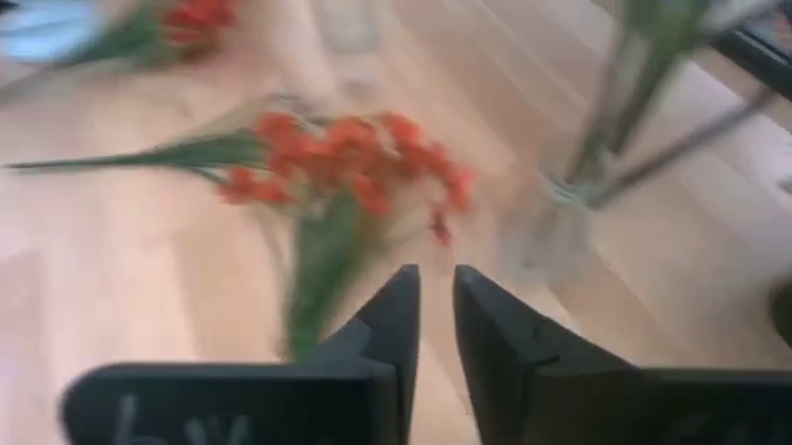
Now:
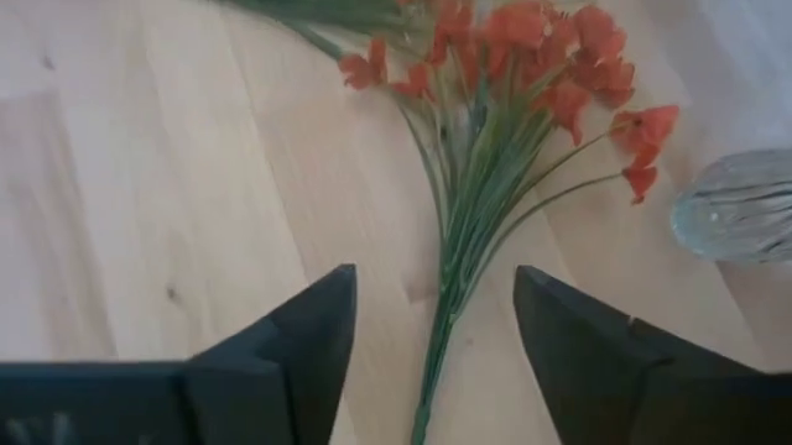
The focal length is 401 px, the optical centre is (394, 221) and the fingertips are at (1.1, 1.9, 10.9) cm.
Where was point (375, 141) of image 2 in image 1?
[253, 239]
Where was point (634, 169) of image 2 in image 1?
[434, 224]
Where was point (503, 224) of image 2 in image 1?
[346, 278]
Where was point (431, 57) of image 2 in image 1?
[281, 174]
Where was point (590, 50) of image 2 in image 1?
[403, 143]
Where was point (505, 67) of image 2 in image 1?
[342, 169]
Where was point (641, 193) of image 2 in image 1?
[445, 239]
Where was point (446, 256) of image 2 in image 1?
[298, 316]
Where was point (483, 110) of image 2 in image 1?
[331, 202]
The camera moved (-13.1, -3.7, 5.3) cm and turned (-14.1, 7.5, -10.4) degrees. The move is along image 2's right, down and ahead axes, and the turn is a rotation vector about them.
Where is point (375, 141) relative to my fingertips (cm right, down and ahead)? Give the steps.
In image 1: (253, 239)
Lens distortion: small
Without the rotation = (253, 239) rotated by (14.1, -7.5, 10.4) degrees = (194, 104)
Parallax in x = 194 - 375 = -181 px
Pixels from centre = 194 - 394 = -200 px
Depth = (focal length * move right - pixels from centre * move ahead) / parallax = (401 * (-13.1) - (-200) * 5.3) / (-181) = (-5253.1 - (-1060)) / (-181) = -4193.1 / (-181) = 23.2 cm
Right of the camera = (x - centre x) * depth / focal length = (375 - 394) * 23.2 / 401 = -1.1 cm
Down from the camera = (y - centre y) * depth / focal length = (141 - 221) * 23.2 / 401 = -4.6 cm
From the fingertips = (right, down, depth) - fingertips = (-1.1, -4.6, 23.2) - (1.1, 1.9, 10.9) = (-2.2, -6.5, 12.3) cm
Is that point where the fingertips would close? no
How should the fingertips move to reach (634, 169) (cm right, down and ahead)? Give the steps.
In image 1: (434, 224)
Lens distortion: small
Without the rotation = (434, 224) rotated by (14.1, -7.5, 10.4) degrees = (390, 127)
Parallax in x = 390 - 634 = -244 px
Pixels from centre = 390 - 394 = -4 px
Depth = (focal length * move right - pixels from centre * move ahead) / parallax = (401 * (-13.1) - (-4) * 5.3) / (-244) = (-5253.1 - (-21.2)) / (-244) = -5231.9 / (-244) = 21.4 cm
Right of the camera ~ 13.0 cm
Down from the camera ~ -2.8 cm
From the fingertips = (right, down, depth) - fingertips = (13.0, -2.8, 21.4) - (1.1, 1.9, 10.9) = (11.9, -4.7, 10.5) cm
Is that point where the fingertips would close? no
